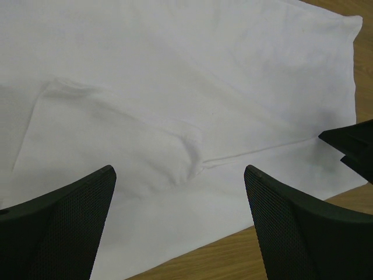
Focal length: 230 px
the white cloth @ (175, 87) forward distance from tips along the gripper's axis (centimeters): 13.1
